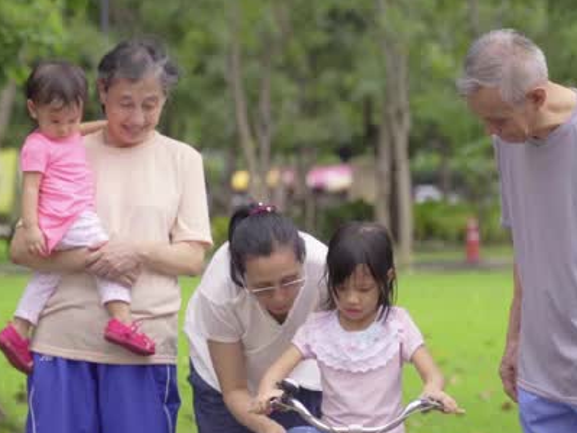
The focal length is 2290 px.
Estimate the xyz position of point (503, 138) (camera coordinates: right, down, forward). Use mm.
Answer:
(647, -235, 6868)

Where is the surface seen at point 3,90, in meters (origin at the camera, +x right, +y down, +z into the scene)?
(-6.09, -2.69, 49.07)

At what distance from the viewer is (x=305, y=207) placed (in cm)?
6478

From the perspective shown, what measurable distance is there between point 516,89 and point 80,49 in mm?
39249

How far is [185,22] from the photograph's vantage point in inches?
1918

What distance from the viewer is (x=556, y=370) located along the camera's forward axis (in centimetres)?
686

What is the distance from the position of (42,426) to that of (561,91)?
2045 mm

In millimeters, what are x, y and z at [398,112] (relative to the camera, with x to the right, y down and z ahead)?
(2139, -2025, 44512)

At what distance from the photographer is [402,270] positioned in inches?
1722

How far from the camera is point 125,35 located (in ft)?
165

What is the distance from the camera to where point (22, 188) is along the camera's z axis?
761 centimetres

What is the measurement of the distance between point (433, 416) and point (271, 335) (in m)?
9.41

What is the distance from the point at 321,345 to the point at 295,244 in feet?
1.17

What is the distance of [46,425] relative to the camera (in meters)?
7.48

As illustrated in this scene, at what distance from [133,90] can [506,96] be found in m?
1.32

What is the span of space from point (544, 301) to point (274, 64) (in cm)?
4624

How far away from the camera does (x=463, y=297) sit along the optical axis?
3295cm

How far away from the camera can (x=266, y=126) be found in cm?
5164
